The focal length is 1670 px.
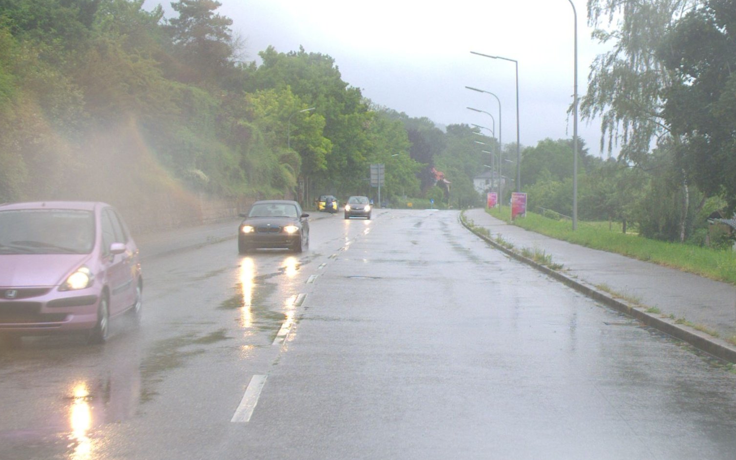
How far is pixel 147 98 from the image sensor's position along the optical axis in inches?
1814

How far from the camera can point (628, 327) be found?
21.0 m

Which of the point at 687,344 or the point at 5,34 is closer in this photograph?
the point at 687,344

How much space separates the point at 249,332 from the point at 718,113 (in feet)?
89.5

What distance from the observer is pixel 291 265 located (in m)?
45.1

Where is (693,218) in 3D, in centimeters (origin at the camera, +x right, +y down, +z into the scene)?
(1498, -53, 7650)

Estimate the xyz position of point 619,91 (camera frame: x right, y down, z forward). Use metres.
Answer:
(11.73, -6.43, 77.74)

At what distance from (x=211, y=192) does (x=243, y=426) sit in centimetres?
6380

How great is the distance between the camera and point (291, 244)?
45.4 m

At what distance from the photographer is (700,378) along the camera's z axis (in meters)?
14.9

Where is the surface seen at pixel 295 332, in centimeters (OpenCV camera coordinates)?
(-82, 114, 1882)

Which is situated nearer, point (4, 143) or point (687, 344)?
point (687, 344)

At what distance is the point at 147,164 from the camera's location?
55.6 meters

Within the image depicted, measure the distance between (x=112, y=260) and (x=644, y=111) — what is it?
5829cm

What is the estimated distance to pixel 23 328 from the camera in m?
17.4

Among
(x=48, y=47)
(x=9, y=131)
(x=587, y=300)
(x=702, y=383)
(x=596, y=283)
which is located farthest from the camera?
(x=48, y=47)

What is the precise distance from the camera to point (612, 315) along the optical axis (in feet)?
75.2

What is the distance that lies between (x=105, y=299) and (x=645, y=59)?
59.3 m

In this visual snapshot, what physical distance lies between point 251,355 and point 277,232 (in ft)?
94.5

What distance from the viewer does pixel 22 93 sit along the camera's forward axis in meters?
34.5

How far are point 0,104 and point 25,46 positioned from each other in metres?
4.46

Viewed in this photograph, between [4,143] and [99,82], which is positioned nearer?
[4,143]

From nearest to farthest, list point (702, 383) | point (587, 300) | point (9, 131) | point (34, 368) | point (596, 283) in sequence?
point (702, 383) → point (34, 368) → point (587, 300) → point (596, 283) → point (9, 131)
